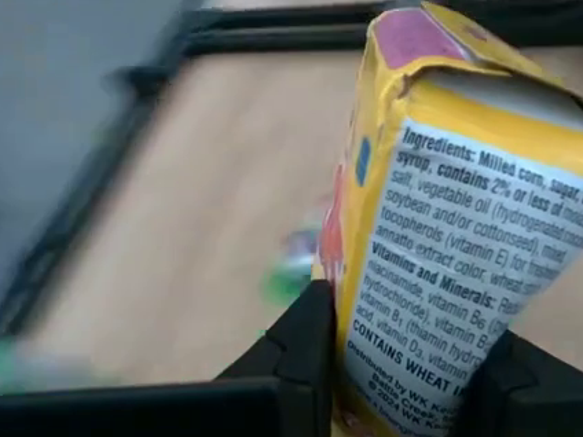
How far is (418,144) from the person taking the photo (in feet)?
0.204

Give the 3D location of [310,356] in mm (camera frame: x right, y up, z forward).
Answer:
(3, -21, 68)

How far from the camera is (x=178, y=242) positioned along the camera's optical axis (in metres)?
0.476

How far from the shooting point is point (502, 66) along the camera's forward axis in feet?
0.220

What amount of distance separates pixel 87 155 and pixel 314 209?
1801mm

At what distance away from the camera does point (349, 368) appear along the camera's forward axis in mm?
82

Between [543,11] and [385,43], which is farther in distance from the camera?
[543,11]

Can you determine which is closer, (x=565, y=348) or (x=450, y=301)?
(x=450, y=301)

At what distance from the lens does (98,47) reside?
2.509 m

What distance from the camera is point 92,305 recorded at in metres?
0.462

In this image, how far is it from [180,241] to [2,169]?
201.9 centimetres

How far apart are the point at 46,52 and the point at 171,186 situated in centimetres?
259.3

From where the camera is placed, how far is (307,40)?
1.912 ft

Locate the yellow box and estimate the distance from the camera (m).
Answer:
[470,228], 0.062 m

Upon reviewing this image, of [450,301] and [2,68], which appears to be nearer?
[450,301]

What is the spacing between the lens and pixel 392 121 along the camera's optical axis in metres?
0.063

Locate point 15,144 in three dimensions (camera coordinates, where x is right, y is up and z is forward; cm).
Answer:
(-126.6, 34.0, 218.3)

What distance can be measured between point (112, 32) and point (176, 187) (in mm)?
2424
